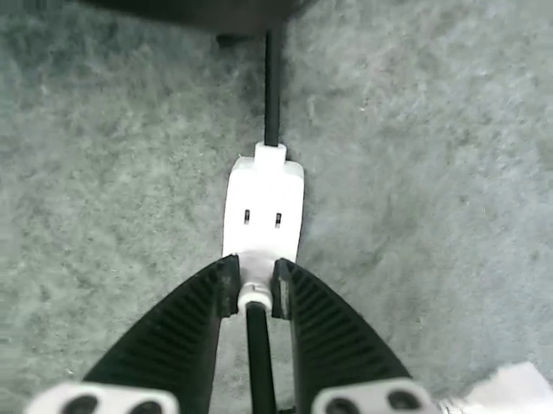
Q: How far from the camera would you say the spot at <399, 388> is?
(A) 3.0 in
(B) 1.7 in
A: (A) 3.0 in
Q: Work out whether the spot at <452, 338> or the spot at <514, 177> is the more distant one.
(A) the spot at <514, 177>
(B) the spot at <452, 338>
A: (B) the spot at <452, 338>
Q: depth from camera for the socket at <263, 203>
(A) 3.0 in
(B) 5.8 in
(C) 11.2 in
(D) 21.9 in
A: (B) 5.8 in
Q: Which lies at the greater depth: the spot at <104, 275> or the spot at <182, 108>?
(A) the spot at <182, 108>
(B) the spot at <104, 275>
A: (B) the spot at <104, 275>
